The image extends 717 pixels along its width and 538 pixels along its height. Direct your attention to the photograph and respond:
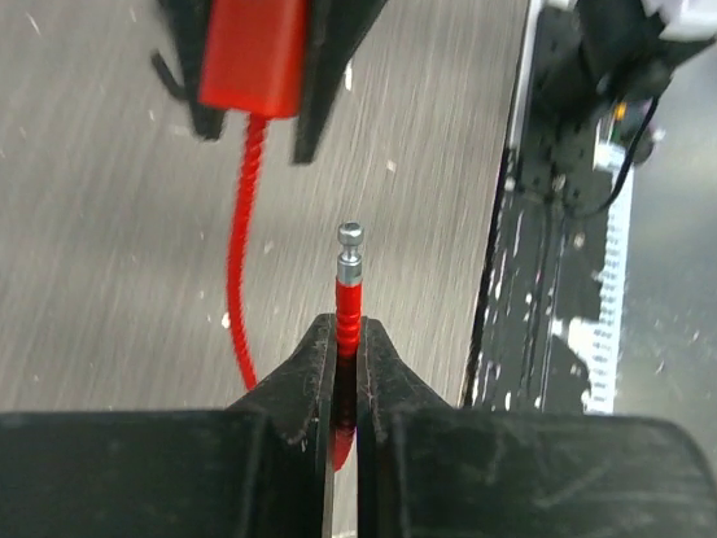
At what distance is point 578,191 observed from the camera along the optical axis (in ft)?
1.500

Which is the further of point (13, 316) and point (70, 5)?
point (70, 5)

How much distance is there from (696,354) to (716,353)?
0.022 metres

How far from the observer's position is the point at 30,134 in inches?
14.41

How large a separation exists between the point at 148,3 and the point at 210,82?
1.246 feet

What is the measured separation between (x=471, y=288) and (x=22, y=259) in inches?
13.32

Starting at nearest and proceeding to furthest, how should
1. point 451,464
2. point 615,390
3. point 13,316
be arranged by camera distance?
point 451,464
point 13,316
point 615,390

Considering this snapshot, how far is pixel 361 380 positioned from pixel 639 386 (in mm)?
431

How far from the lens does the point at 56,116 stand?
373mm

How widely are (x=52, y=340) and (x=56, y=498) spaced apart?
36.9 cm

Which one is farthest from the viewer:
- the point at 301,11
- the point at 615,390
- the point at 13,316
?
the point at 615,390

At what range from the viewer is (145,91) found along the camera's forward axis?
39.2cm

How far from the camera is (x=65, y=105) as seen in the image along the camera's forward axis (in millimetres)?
376

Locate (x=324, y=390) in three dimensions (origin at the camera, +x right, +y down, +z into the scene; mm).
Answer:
(-6, 22, 90)

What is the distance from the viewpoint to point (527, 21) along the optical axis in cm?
49.1

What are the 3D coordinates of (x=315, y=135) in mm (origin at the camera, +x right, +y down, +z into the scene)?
(-10, -32, 123)

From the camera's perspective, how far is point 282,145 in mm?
410

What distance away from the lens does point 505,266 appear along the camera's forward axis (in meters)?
0.436

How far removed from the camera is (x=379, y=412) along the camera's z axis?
7.8 cm

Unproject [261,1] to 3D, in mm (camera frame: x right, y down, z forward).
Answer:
(-18, -50, 94)

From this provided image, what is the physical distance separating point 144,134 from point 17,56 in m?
0.109

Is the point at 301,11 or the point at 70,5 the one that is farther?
the point at 70,5

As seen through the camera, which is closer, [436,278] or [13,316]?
[13,316]
